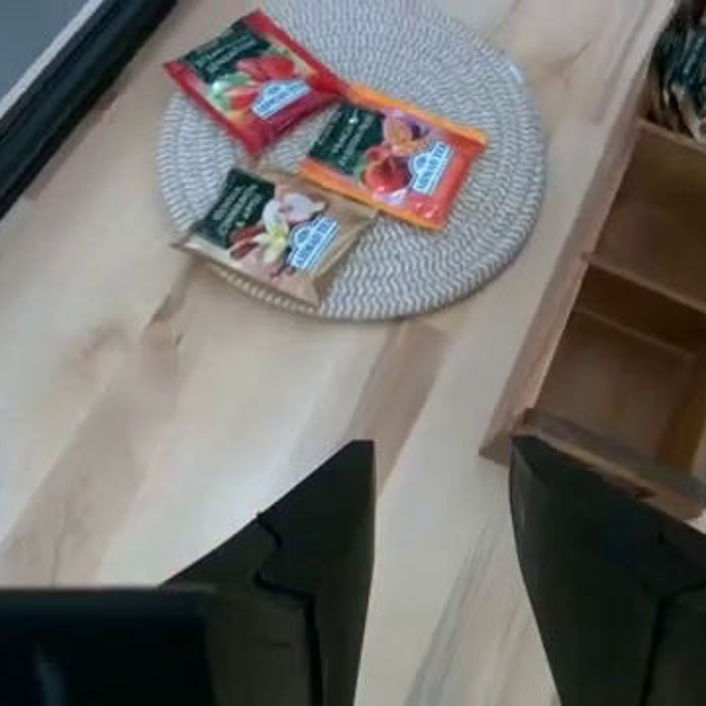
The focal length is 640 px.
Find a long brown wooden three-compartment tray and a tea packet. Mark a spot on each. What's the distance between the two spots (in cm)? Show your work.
Long brown wooden three-compartment tray: at (626, 375), depth ≈ 28.9 cm
Tea packet: at (281, 228), depth ≈ 29.8 cm
Difference across the image ≈ 17.3 cm
Depth difference = 29.8 - 28.9 = 0.9 cm
Straight-line distance = √(difference across the image² + depth difference²) = √(17.3² + 0.9²) = 17.3 cm
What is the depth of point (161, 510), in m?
0.267
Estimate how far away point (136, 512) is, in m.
0.267
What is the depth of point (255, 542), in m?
0.069
